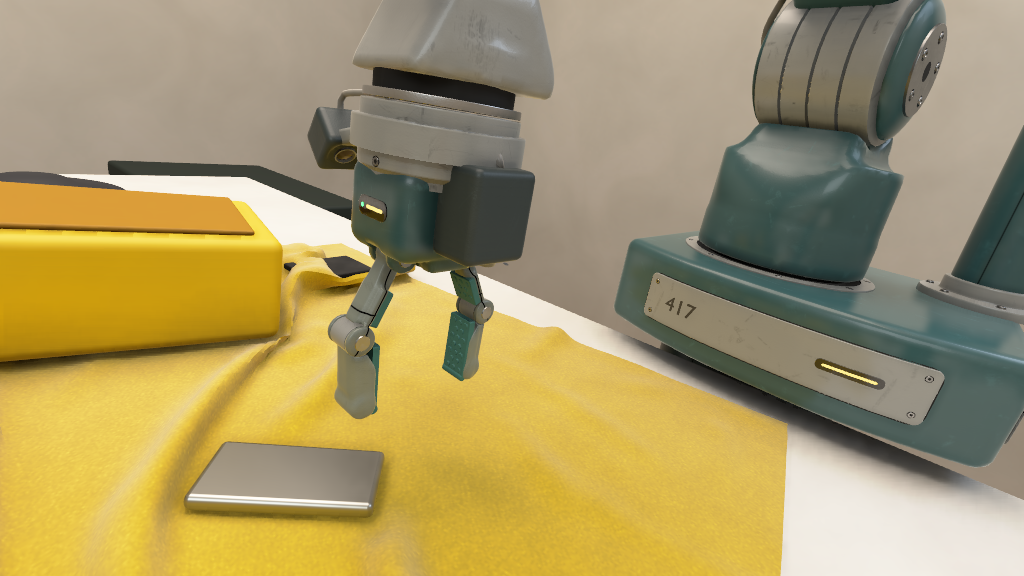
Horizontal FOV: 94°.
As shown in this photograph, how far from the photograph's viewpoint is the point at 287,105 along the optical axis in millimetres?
1958

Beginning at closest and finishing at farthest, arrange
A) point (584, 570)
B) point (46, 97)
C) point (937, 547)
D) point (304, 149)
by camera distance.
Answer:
point (584, 570), point (937, 547), point (46, 97), point (304, 149)

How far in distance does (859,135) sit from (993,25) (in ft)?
3.897

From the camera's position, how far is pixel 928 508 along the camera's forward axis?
297mm

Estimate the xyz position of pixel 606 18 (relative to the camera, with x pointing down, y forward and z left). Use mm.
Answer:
(-920, 1640, -323)

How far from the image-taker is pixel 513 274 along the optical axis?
6.782 ft

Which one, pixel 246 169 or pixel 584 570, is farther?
pixel 246 169

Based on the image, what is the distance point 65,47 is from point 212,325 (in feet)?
5.633

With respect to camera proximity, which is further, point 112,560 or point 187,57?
point 187,57

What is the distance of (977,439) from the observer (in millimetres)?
309

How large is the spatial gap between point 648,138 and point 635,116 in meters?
0.090

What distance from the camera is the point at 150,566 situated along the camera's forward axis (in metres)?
0.174

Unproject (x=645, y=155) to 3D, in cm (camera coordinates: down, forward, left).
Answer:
(-45.1, 163.5, -45.4)

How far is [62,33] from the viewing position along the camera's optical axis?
1397 millimetres

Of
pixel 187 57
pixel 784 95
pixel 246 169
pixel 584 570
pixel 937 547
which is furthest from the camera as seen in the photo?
pixel 187 57

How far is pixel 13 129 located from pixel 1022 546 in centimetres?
214.1

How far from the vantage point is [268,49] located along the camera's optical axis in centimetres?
183.6

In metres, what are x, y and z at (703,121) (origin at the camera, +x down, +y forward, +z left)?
(-0.522, 1.506, -0.600)

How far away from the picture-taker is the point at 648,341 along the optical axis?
173.8 centimetres

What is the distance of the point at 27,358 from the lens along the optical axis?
27.5 cm

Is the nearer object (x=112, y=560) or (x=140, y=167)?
(x=112, y=560)

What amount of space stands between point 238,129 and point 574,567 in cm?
208.8

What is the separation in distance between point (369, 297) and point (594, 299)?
5.561 ft
